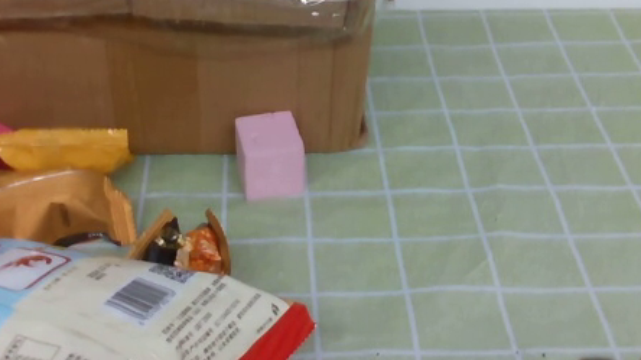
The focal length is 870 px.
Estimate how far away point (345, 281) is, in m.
0.48
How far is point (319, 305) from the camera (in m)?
0.46
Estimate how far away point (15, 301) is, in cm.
36.4
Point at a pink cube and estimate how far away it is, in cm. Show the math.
Position in the image: (269, 143)
Edge pixels: (266, 115), (276, 197)
Size in pixels = √((276 - 266)² + (197 - 115)²) = 83 px
Physical size ≈ 5.0 cm
Distance from the camera = focal length · physical size / size in pixels = 870 · 5.0 / 83 = 52.4 cm
